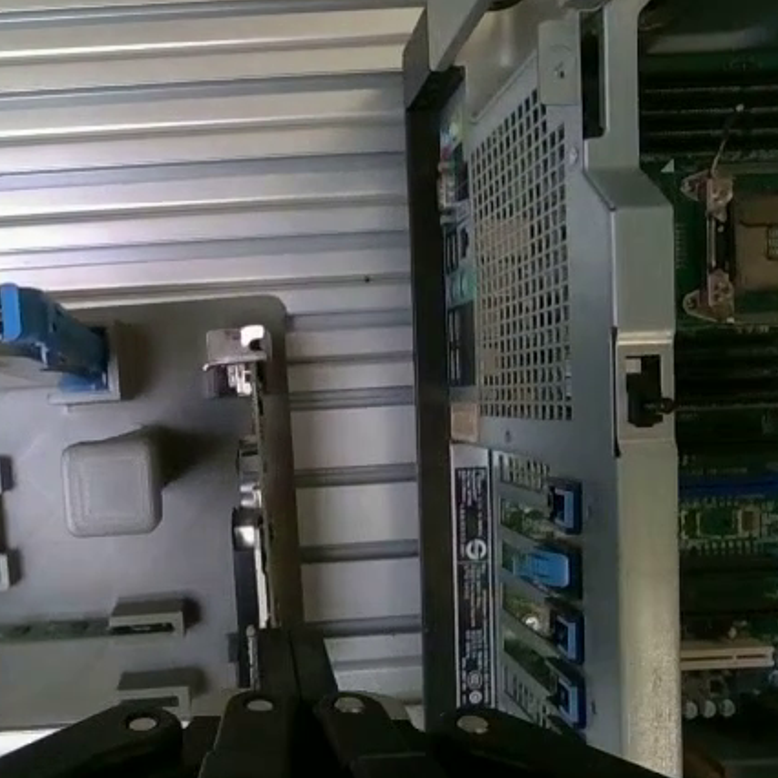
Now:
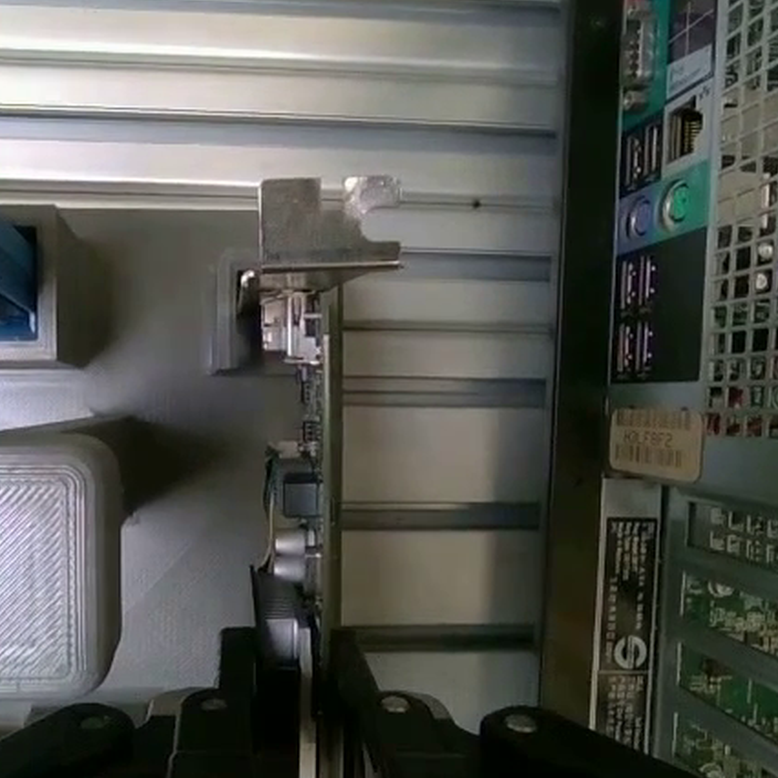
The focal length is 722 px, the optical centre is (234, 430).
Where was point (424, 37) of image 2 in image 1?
[326, 180]
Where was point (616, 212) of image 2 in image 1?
[445, 283]
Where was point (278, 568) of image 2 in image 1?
[244, 502]
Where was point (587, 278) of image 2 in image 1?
[430, 324]
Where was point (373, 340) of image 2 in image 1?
[308, 369]
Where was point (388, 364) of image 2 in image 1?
[319, 382]
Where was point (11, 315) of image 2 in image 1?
[89, 374]
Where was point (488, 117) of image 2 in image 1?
[370, 226]
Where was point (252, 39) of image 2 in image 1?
[220, 192]
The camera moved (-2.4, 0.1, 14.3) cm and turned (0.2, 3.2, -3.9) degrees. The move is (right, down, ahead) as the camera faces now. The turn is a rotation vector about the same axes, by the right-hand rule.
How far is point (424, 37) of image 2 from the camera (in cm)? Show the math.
In image 1: (326, 180)
Lens distortion: small
With the camera's turn undone = (326, 180) rotated by (-0.2, -3.2, 3.9) degrees = (302, 190)
Parallax in y = 190 - 37 = 153 px
Pixels from centre = 190 - 430 = -240 px
Depth = (focal length * move down - pixels from centre * move ahead) / parallax = (722 * 0.1 - (-240) * 14.3) / 153 = (72.2 - (-3432)) / 153 = 3504.2 / 153 = 22.9 cm
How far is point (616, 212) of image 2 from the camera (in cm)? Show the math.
In image 1: (445, 283)
Lens distortion: small
With the camera's turn undone = (445, 283) rotated by (-0.2, -3.2, 3.9) degrees = (411, 301)
Parallax in x = 411 - 616 = -205 px
Pixels from centre = 411 - 234 = 177 px
Depth = (focal length * move right - pixels from centre * move ahead) / parallax = (722 * (-2.4) - 177 * 14.3) / (-205) = (-1732.8 - 2531.1) / (-205) = -4263.9 / (-205) = 20.8 cm
